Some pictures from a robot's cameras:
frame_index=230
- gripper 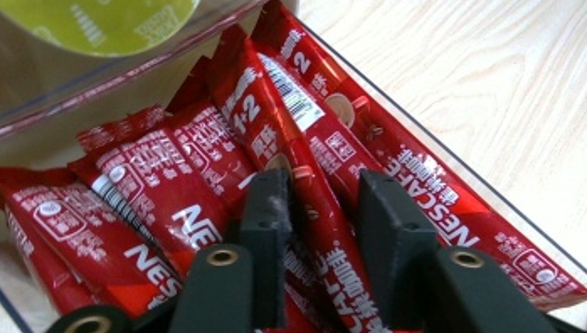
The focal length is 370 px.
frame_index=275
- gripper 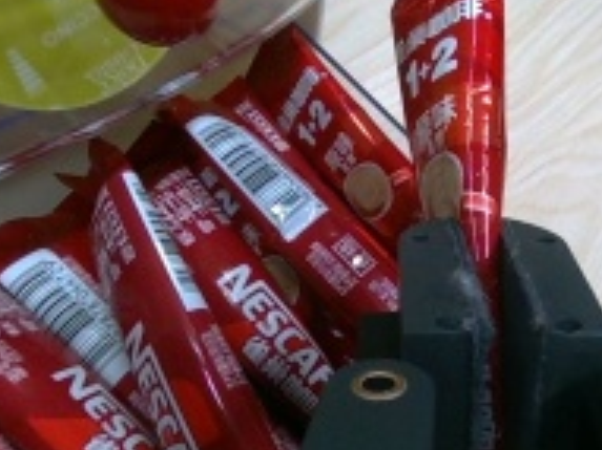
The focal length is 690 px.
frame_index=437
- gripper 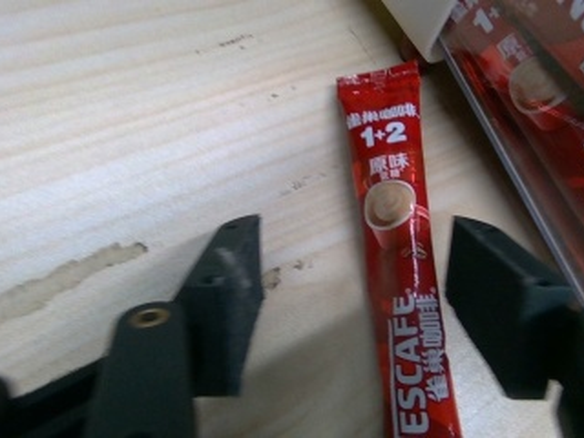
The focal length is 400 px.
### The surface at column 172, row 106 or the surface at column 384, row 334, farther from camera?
The surface at column 172, row 106

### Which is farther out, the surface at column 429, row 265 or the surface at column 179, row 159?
The surface at column 179, row 159

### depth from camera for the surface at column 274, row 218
12 cm

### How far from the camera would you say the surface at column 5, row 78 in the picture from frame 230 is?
7 cm

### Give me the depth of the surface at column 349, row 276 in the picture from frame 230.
9 cm

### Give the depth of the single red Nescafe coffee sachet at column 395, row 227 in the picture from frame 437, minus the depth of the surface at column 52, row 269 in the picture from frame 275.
-4 cm

